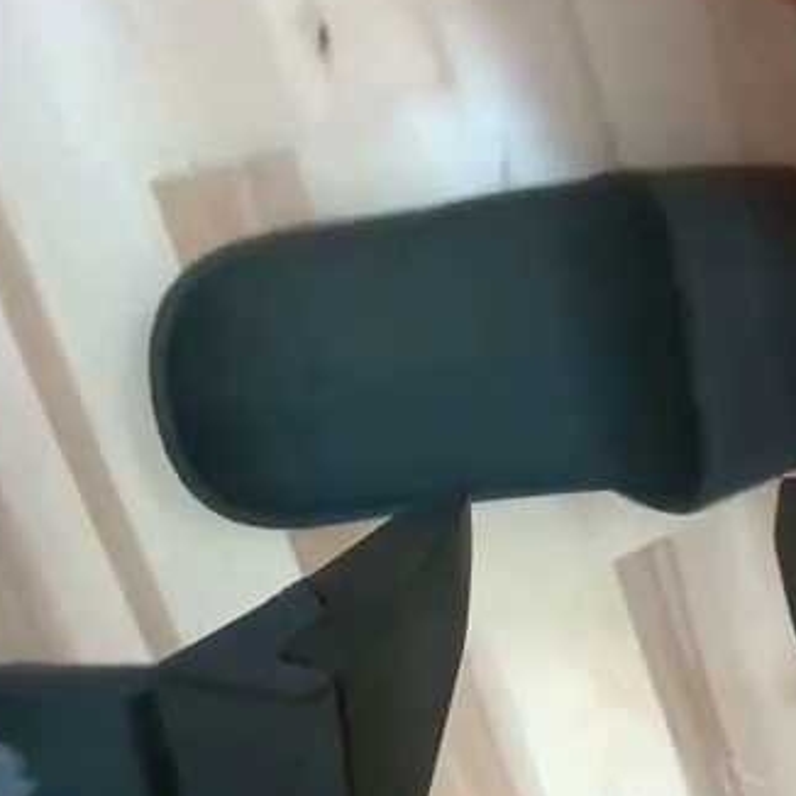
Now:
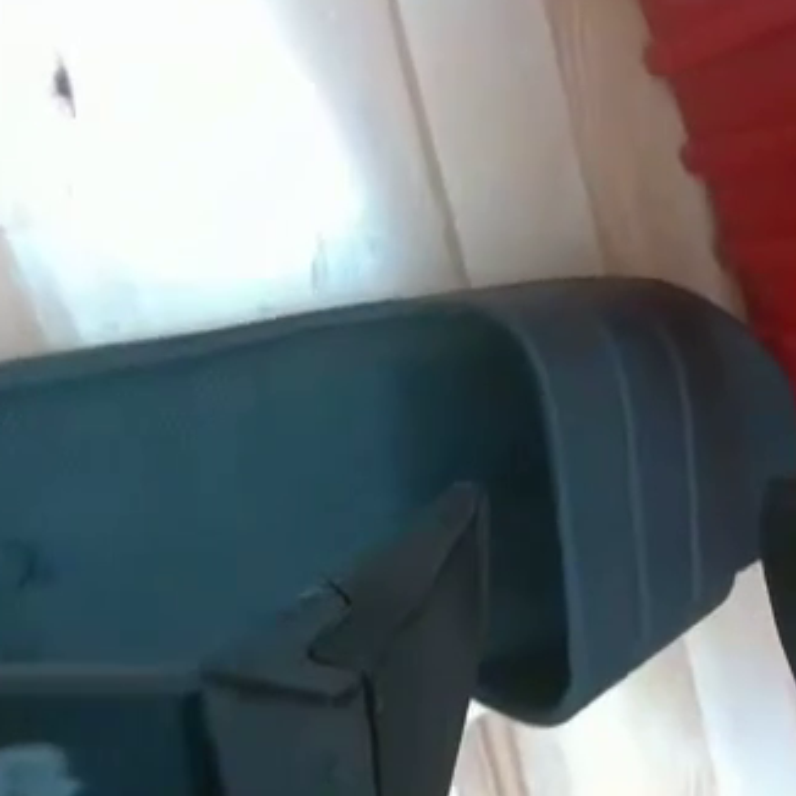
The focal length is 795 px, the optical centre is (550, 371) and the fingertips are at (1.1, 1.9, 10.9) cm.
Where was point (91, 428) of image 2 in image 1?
[350, 267]
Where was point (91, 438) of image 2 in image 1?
[350, 274]
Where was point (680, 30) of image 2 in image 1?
out of view
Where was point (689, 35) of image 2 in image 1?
out of view
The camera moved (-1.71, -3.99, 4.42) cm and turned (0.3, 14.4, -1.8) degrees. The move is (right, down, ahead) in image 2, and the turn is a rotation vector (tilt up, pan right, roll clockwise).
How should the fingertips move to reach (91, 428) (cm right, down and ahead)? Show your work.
In image 1: (350, 267)
Lens distortion: small
Corrected for the turn = (350, 267) rotated by (-0.3, -14.4, 1.8) degrees = (122, 251)
Parallax in y = 251 - 428 = -177 px
Pixels from centre = 251 - 371 = -120 px
Depth = (focal length * move down - pixels from centre * move ahead) / parallax = (795 * (-3.99) - (-120) * 4.42) / (-177) = (-3172.05 - (-530.4)) / (-177) = -2641.65 / (-177) = 14.9 cm
Right of the camera = (x - centre x) * depth / focal length = (91 - 550) * 14.9 / 795 = -8.6 cm
Down from the camera = (y - centre y) * depth / focal length = (428 - 371) * 14.9 / 795 = 1.1 cm
From the fingertips = (right, down, depth) - fingertips = (-8.6, 1.1, 14.9) - (1.1, 1.9, 10.9) = (-9.7, -0.8, 4.0) cm
Between the fingers? no
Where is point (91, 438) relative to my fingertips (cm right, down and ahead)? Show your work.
In image 1: (350, 274)
Lens distortion: small
Corrected for the turn = (350, 274) rotated by (-0.3, -14.4, 1.8) degrees = (122, 258)
Parallax in y = 258 - 438 = -180 px
Pixels from centre = 258 - 371 = -113 px
Depth = (focal length * move down - pixels from centre * move ahead) / parallax = (795 * (-3.99) - (-113) * 4.42) / (-180) = (-3172.05 - (-499.46)) / (-180) = -2672.59 / (-180) = 14.8 cm
Right of the camera = (x - centre x) * depth / focal length = (91 - 550) * 14.8 / 795 = -8.5 cm
Down from the camera = (y - centre y) * depth / focal length = (438 - 371) * 14.8 / 795 = 1.2 cm
From the fingertips = (right, down, depth) - fingertips = (-8.5, 1.2, 14.8) - (1.1, 1.9, 10.9) = (-9.6, -0.7, 3.9) cm
Between the fingers? no
